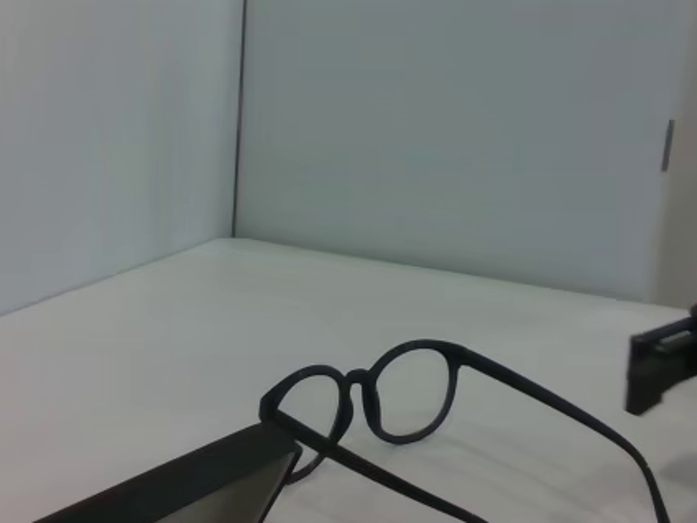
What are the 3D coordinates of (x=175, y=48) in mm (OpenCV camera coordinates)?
(-148, -182, 842)

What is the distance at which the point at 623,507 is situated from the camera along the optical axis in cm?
49.2

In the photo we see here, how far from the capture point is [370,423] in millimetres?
523

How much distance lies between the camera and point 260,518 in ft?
1.183

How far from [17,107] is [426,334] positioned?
32.8 centimetres

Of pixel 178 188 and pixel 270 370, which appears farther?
pixel 178 188

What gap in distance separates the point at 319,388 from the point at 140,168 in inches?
11.95

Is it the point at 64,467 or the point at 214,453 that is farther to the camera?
the point at 64,467

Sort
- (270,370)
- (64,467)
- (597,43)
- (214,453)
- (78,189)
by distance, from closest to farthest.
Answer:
(214,453) → (64,467) → (270,370) → (78,189) → (597,43)

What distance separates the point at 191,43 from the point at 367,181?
208 millimetres

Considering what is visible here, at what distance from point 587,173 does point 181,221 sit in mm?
360

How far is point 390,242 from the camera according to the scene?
94.6 centimetres

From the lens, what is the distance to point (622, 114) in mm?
858

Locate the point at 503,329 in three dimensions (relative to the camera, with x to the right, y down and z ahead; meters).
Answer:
(0.116, 0.051, 0.764)

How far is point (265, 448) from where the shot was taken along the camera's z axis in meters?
0.340

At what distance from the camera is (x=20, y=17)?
65.2 centimetres

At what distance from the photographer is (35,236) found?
70.4 centimetres
